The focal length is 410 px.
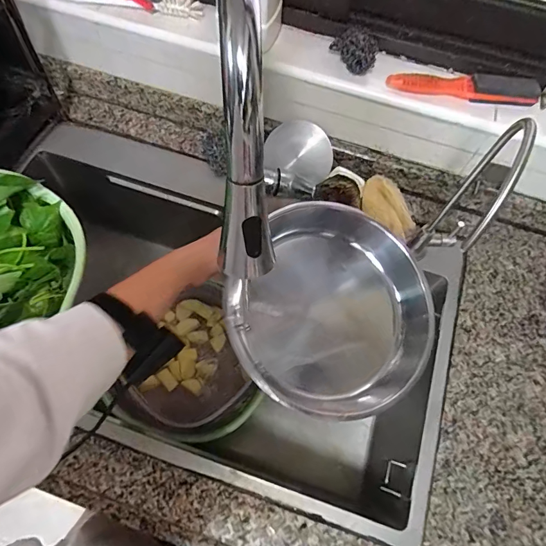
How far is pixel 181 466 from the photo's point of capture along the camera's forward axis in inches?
19.94

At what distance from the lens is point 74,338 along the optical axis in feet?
1.217

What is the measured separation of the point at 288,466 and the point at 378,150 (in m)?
0.563

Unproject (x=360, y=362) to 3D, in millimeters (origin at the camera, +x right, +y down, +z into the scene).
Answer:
(135, 138, 629)

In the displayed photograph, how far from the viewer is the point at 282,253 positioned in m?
0.576

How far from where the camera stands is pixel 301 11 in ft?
1.949

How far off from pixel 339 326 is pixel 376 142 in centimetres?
29.5

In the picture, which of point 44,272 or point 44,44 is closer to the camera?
point 44,272

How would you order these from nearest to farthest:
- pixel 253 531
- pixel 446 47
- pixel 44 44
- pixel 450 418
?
1. pixel 253 531
2. pixel 450 418
3. pixel 446 47
4. pixel 44 44

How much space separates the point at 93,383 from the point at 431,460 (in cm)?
42.0

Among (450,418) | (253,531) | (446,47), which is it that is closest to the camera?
(253,531)

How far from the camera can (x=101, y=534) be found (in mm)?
506

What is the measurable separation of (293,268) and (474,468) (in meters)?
0.348

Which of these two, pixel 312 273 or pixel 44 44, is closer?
pixel 312 273

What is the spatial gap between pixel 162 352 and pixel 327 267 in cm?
25.4

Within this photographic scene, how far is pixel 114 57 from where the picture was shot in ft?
2.198

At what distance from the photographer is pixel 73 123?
73.5cm

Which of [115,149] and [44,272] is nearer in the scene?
[44,272]

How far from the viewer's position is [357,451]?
0.706m

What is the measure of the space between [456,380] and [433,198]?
297mm

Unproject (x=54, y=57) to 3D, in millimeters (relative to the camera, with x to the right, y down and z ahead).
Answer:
(-379, -373, 708)

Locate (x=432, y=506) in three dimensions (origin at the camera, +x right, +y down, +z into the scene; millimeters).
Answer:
(195, 285, 499)

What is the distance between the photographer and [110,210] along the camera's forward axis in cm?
81.9
